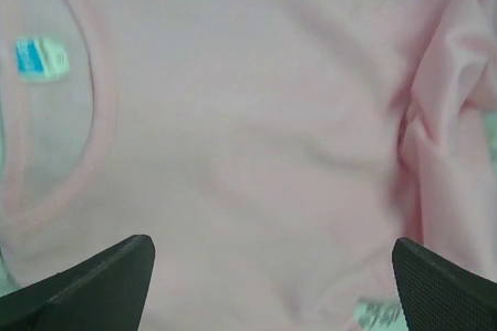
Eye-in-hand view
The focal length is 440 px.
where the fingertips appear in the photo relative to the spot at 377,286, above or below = above
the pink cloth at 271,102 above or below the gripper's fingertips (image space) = above
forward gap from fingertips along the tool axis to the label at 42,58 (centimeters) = 15.0
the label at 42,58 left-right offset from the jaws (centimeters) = left 14.1
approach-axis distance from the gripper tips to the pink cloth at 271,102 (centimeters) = 18.3
